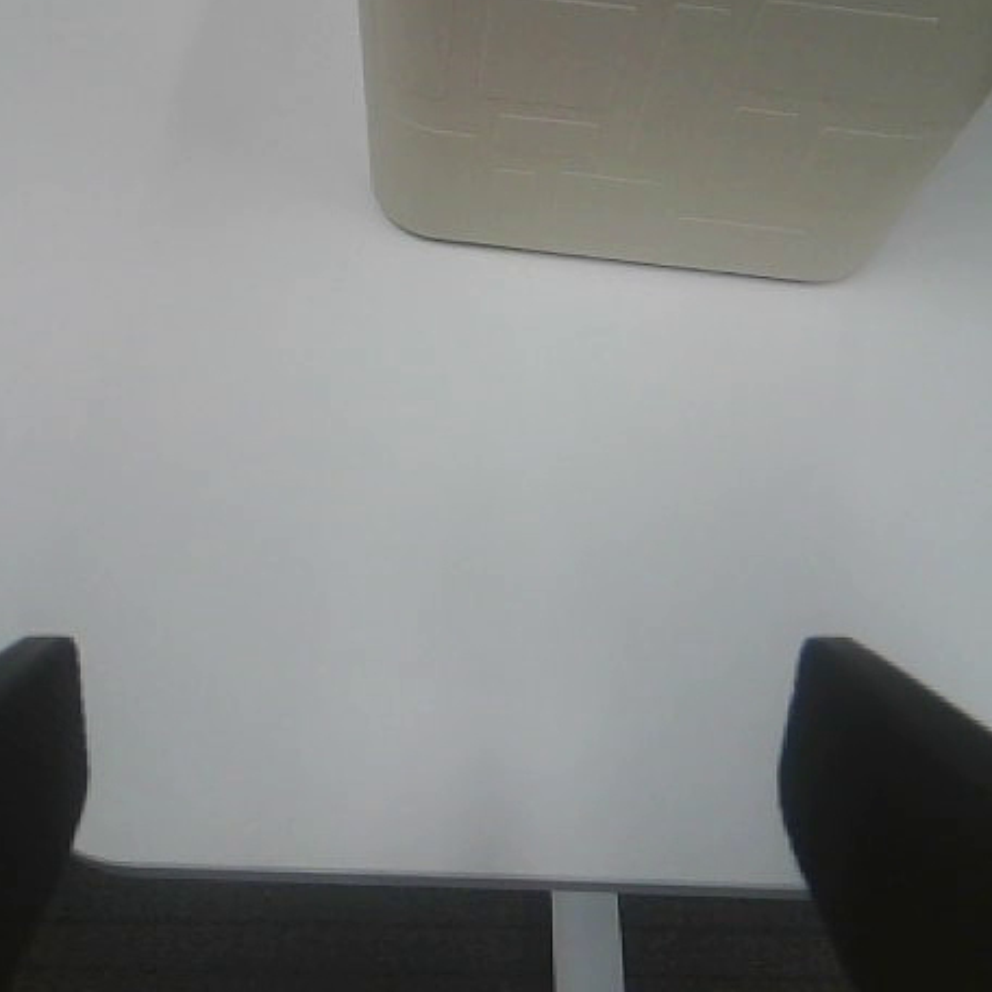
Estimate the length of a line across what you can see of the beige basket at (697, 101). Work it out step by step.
Real span: about 21.6 cm
Edges: (366, 115), (973, 115)
Span in the image = 973 - 366 = 607 px
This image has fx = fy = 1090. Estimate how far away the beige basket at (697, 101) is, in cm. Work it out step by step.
Distance from the camera = focal length * real span / span in the image = 1090 * 21.6 / 607 = 38.8 cm
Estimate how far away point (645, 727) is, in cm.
35.0
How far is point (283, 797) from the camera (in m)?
0.333
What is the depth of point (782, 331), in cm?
45.1
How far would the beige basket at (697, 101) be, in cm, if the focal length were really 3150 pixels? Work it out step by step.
Distance from the camera = focal length * real span / span in the image = 3150 * 21.6 / 607 = 112.1 cm
